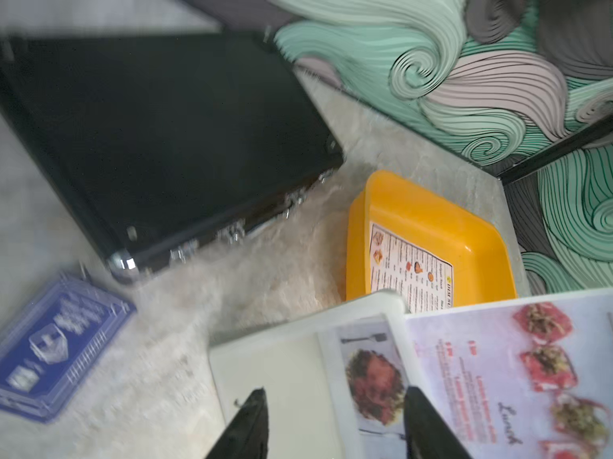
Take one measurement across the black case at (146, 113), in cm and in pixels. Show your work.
Actual span ≈ 30.1 cm
Endpoints: (46, 175), (269, 39)
Span in pixels = √((269 - 46)² + (175 - 39)²) = 261 px
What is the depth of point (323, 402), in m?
0.194
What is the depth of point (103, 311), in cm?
23.0
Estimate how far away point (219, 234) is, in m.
0.273
